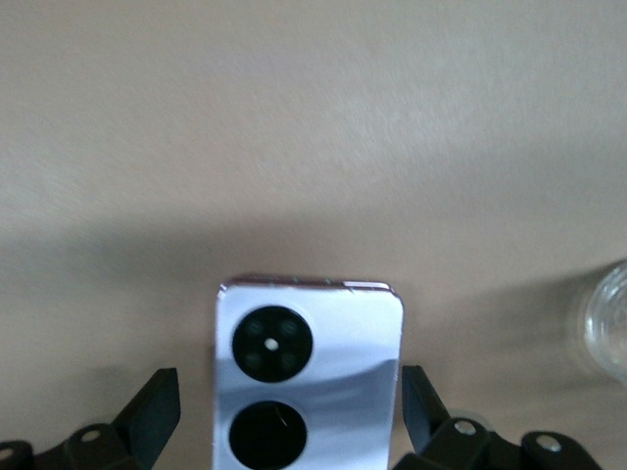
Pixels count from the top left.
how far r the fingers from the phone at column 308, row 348 Around 27 millimeters
